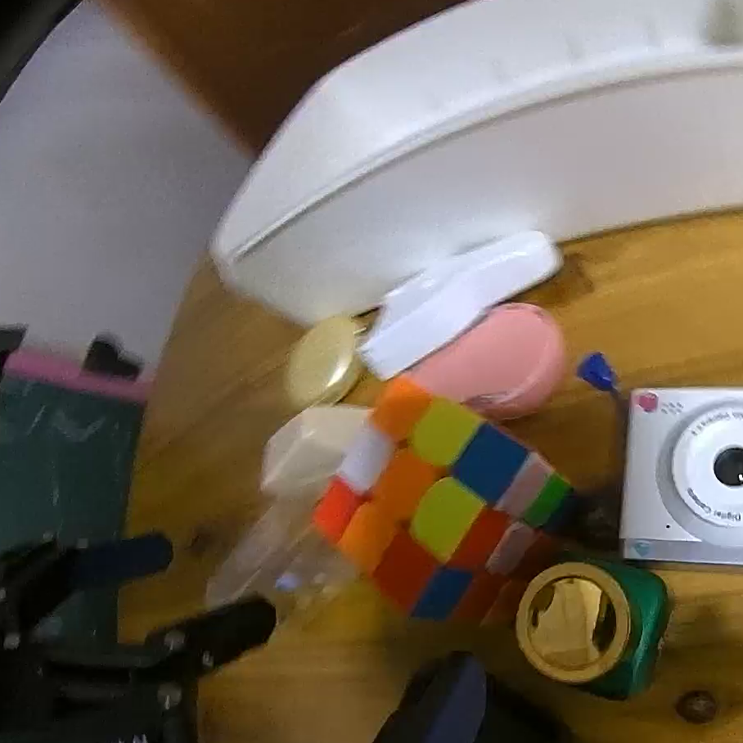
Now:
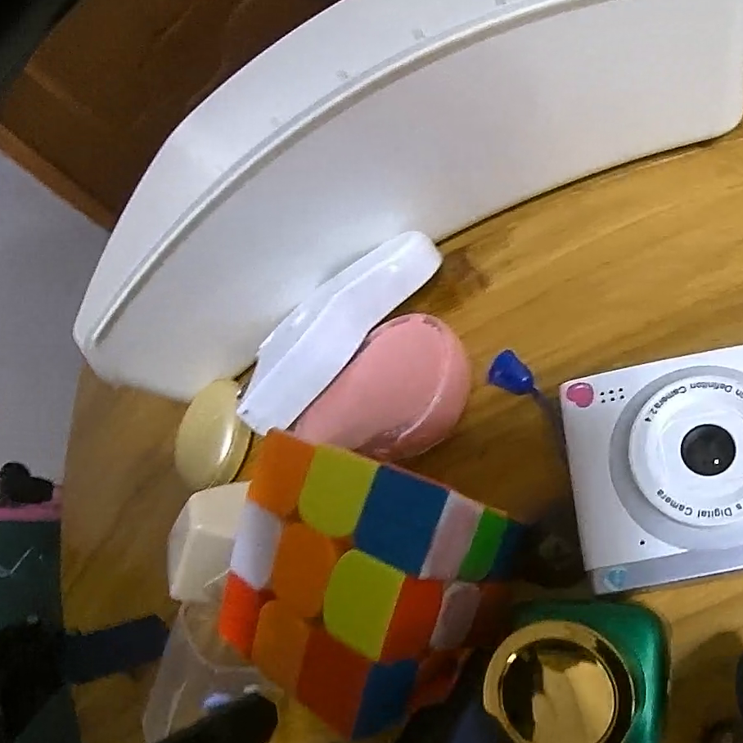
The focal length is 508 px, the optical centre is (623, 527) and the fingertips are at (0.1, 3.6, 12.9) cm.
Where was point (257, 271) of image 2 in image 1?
[395, 234]
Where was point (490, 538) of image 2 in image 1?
[552, 497]
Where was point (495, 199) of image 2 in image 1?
[611, 219]
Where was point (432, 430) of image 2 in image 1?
[525, 402]
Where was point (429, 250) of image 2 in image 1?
[550, 253]
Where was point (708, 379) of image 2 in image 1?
out of view
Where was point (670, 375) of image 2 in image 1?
[719, 401]
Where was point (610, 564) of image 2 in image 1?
[638, 537]
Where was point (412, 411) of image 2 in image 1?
[511, 383]
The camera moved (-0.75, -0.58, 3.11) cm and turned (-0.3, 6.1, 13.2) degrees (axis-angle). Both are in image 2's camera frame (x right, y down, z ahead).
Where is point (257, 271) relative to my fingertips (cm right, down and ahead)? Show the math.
Match in image 1: (395, 234)
Lens distortion: too large to triangulate
Depth by eye ≈ 13.3 cm
Right of the camera ≈ -13.6 cm
Down from the camera ≈ -9.5 cm
Offset = (right, down, depth) − fingertips = (-13.6, -9.5, 13.3) − (0.1, 3.6, 12.9) = (-13.7, -13.1, 0.4) cm
Between the fingers? no
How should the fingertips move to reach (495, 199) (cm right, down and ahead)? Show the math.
Match in image 1: (611, 219)
Lens distortion: too large to triangulate
Depth by eye ≈ 15.7 cm
Right of the camera ≈ -4.8 cm
Down from the camera ≈ -12.3 cm
Offset = (right, down, depth) − fingertips = (-4.8, -12.3, 15.7) − (0.1, 3.6, 12.9) = (-4.9, -15.9, 2.8) cm
Between the fingers? no
